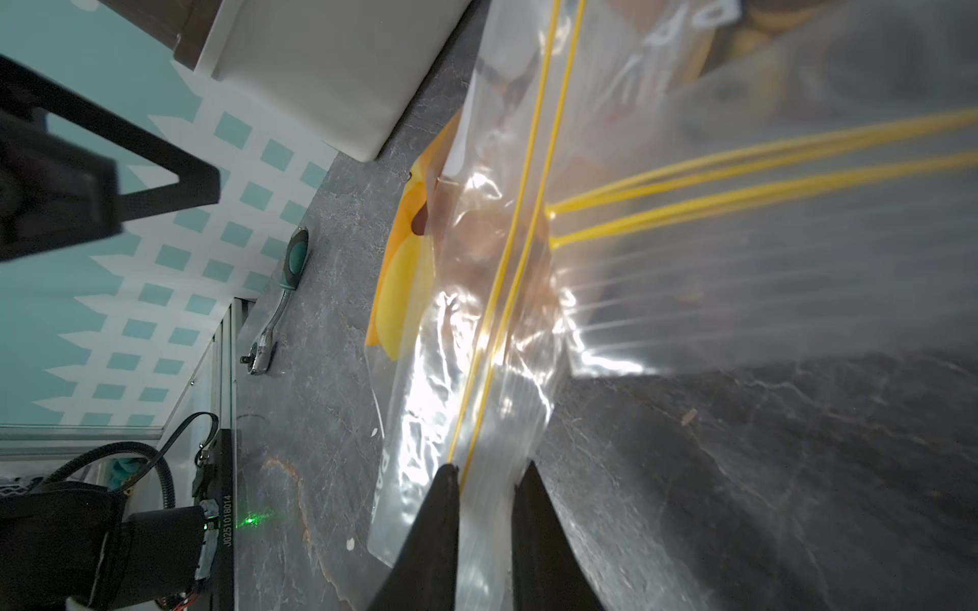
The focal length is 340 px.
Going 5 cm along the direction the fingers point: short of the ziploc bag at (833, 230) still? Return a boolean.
false
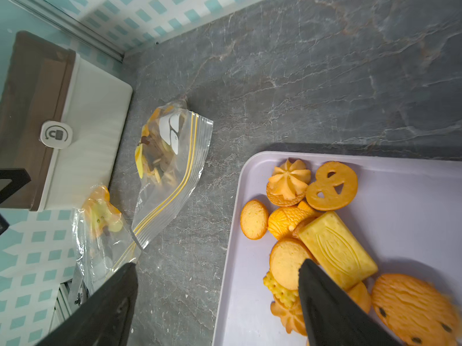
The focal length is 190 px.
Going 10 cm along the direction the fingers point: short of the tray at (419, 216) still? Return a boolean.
false
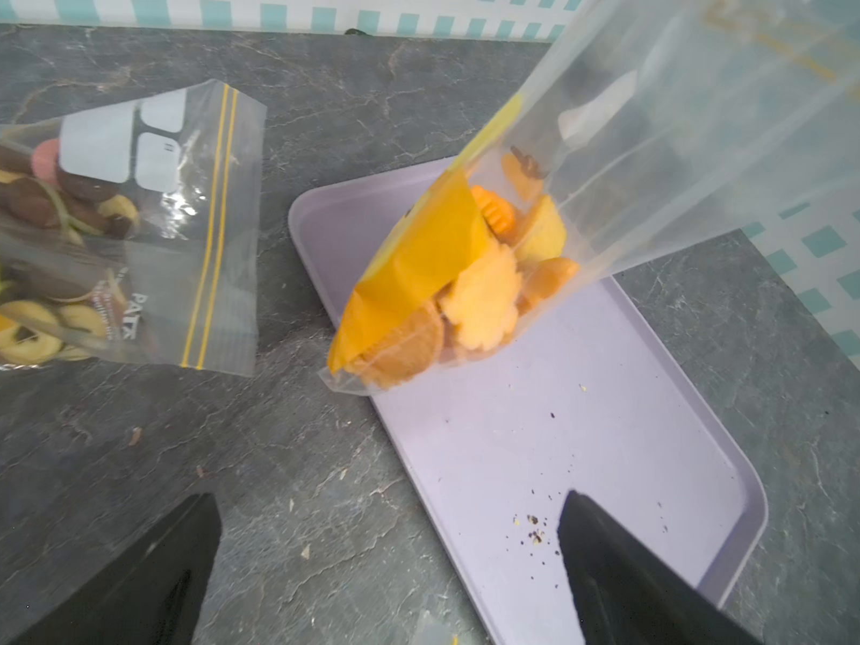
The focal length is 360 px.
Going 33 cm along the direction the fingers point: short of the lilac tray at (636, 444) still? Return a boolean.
false
